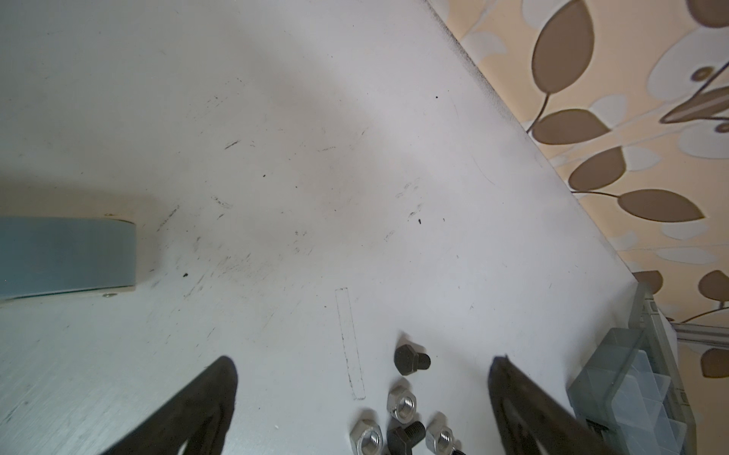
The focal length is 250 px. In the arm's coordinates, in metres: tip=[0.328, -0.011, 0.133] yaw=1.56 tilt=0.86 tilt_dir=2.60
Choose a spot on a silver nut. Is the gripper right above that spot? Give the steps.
Silver nut: pixel (365, 436)
Spot straight below the gripper: (281, 333)
Error right in the picture ≈ 0.071 m
Error up in the picture ≈ -0.079 m
Picture right, in the arm's axes = (cos(yaw), sin(yaw)) = (cos(1.56), sin(1.56)) = (0.011, 1.000)
Picture up, in the arm's axes = (-sin(yaw), cos(yaw)) = (-1.000, 0.011)
Move = error right · picture right + error up · picture up = 0.071 · (0.011, 1.000) + (-0.079) · (-1.000, 0.011) = (0.080, 0.070) m
Goal = tip + move = (0.328, -0.011) + (0.080, 0.070) = (0.408, 0.059) m
Distance to move = √(0.080² + 0.070²) = 0.106 m
Lined up (within 0.02 m)? 0.106 ≥ 0.02, so no
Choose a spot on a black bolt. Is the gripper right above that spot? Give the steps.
Black bolt: pixel (411, 361)
Spot straight below the gripper: (281, 333)
Error right in the picture ≈ 0.110 m
Error up in the picture ≈ -0.028 m
Picture right, in the arm's axes = (cos(yaw), sin(yaw)) = (cos(1.56), sin(1.56)) = (0.011, 1.000)
Picture up, in the arm's axes = (-sin(yaw), cos(yaw)) = (-1.000, 0.011)
Move = error right · picture right + error up · picture up = 0.110 · (0.011, 1.000) + (-0.028) · (-1.000, 0.011) = (0.029, 0.110) m
Goal = tip + move = (0.328, -0.011) + (0.029, 0.110) = (0.357, 0.099) m
Distance to move = √(0.029² + 0.110²) = 0.114 m
Lined up (within 0.02 m)? 0.114 ≥ 0.02, so no
